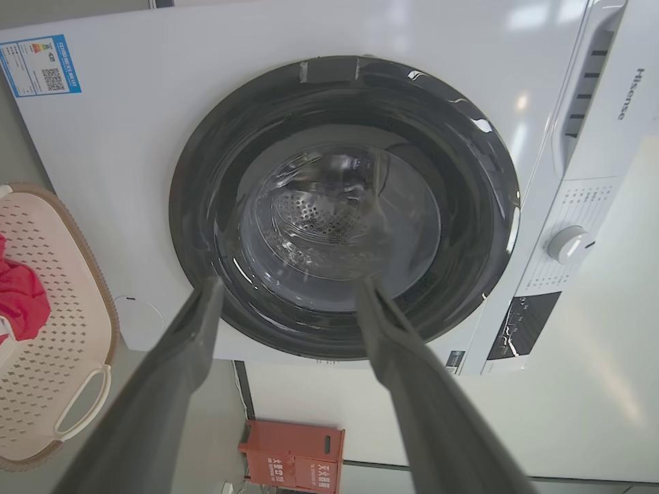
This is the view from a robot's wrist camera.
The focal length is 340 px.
Query: Which one is more in the foreground, the spot at pixel (x=234, y=204) or the spot at pixel (x=184, y=33)?
[a] the spot at pixel (x=234, y=204)
[b] the spot at pixel (x=184, y=33)
Result: b
Query: From the camera, how far is the spot at pixel (x=463, y=354)?
[a] 0.693 m
[b] 0.458 m
Result: a
Query: I'd like to know how much farther the spot at pixel (x=300, y=340) is than the spot at pixel (x=478, y=97) from where the camera is.
[a] 0.335 m
[b] 0.118 m
[c] 0.564 m
[d] 0.198 m
Result: d
Query: Let me know the depth of the spot at pixel (x=93, y=162).
[a] 0.704 m
[b] 0.352 m
[c] 0.498 m
[d] 0.996 m
Result: c
Query: Roughly how far is the spot at pixel (x=234, y=204) from the spot at pixel (x=184, y=33) in the actual scene?
[a] 0.394 m
[b] 0.232 m
Result: b
Query: Work out how far the spot at pixel (x=254, y=40) is from the camera's viewpoint.
[a] 0.823 m
[b] 0.208 m
[c] 0.414 m
[d] 1.639 m
Result: c
